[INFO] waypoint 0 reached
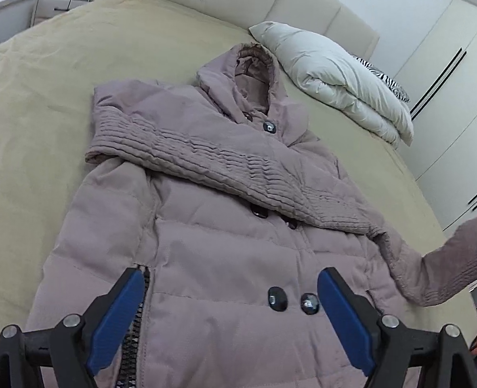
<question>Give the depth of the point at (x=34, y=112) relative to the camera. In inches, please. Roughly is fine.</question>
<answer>About 9 in</answer>
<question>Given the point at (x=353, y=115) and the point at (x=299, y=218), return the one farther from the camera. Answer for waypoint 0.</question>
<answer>The point at (x=353, y=115)</answer>
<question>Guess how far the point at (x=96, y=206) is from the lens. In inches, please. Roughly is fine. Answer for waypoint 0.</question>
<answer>About 7 in</answer>
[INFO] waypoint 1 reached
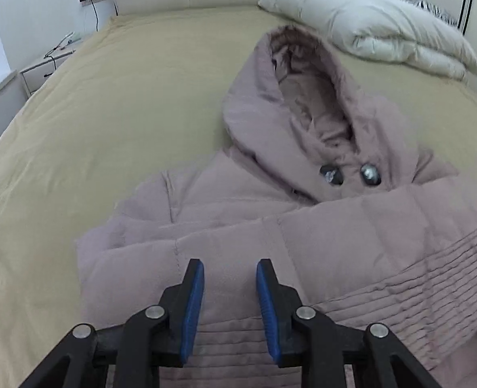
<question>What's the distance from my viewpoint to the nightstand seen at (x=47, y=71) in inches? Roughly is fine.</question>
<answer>About 38 in</answer>
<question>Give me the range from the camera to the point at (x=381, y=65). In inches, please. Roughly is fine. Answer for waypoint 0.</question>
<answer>About 74 in</answer>
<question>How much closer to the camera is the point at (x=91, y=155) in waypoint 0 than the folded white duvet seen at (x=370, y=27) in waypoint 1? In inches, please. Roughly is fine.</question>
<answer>13 in</answer>
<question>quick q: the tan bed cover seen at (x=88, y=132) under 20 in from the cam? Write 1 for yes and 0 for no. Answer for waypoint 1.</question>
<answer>1</answer>
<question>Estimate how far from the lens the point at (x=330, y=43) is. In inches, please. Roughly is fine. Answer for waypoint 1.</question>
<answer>About 28 in</answer>
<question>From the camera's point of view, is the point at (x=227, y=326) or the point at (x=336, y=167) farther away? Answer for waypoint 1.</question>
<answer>The point at (x=336, y=167)</answer>
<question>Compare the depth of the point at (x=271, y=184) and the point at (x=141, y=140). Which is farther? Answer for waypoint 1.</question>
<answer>The point at (x=141, y=140)</answer>
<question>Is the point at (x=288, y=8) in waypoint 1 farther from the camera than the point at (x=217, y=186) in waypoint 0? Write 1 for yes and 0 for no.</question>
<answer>1</answer>
